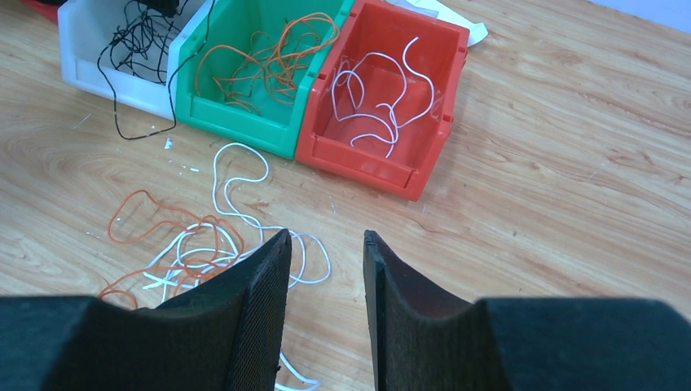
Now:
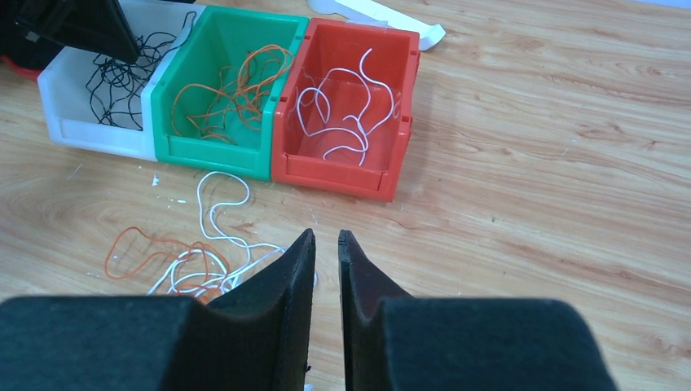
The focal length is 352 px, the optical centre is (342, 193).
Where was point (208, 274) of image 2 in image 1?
[217, 250]
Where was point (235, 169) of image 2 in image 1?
[258, 143]
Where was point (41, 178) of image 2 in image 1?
[44, 123]
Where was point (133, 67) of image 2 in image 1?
[157, 17]
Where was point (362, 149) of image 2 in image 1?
[391, 141]
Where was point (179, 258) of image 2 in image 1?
[187, 230]
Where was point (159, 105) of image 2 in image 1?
[187, 61]
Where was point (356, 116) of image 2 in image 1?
[390, 106]
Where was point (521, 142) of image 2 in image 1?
[550, 158]
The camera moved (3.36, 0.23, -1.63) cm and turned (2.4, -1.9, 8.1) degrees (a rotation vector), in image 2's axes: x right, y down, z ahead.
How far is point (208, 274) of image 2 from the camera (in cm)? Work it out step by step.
Same point in image 1: (217, 250)
Lens distortion: small
With the camera's turn undone = (217, 250) rotated by (-2.4, 1.9, -8.1) degrees = (239, 281)
Disparity in x = 239 − 208 = 31 px
Pixels from centre = 239 − 342 = -103 px
Depth = (focal length × move right − pixels from centre × move ahead) ÷ disparity = (352 × 3.36 − (-103) × (-1.63)) ÷ 31 = (1182.72 − 167.89) ÷ 31 = 1014.83 ÷ 31 = 32.7 cm
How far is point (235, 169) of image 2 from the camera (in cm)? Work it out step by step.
Same point in image 1: (258, 143)
Lens distortion: small
With the camera's turn undone = (258, 143) rotated by (-2.4, 1.9, -8.1) degrees = (265, 170)
Disparity in x = 265 − 235 = 30 px
Pixels from centre = 265 − 342 = -77 px
Depth = (focal length × move right − pixels from centre × move ahead) ÷ disparity = (352 × 3.36 − (-77) × (-1.63)) ÷ 30 = (1182.72 − 125.51) ÷ 30 = 1057.21 ÷ 30 = 35.2 cm
